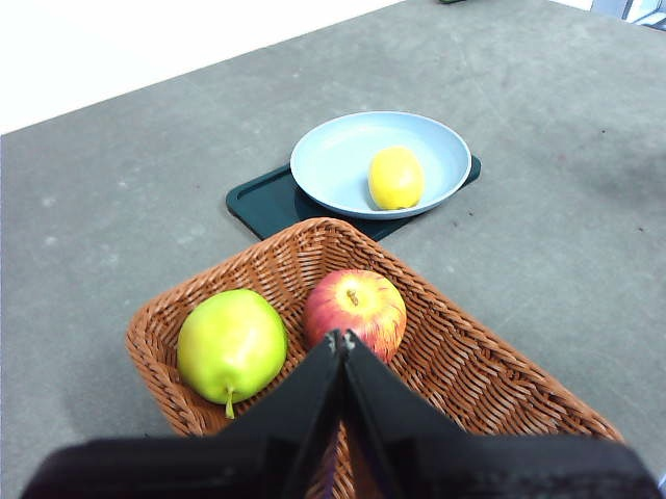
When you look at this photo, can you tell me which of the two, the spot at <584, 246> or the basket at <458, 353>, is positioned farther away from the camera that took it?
spot at <584, 246>

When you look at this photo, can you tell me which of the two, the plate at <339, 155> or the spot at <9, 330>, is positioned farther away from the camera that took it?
plate at <339, 155>

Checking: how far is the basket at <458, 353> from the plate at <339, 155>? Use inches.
12.7

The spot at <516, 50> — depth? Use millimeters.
789

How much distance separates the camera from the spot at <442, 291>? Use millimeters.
430

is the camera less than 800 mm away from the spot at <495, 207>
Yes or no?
yes

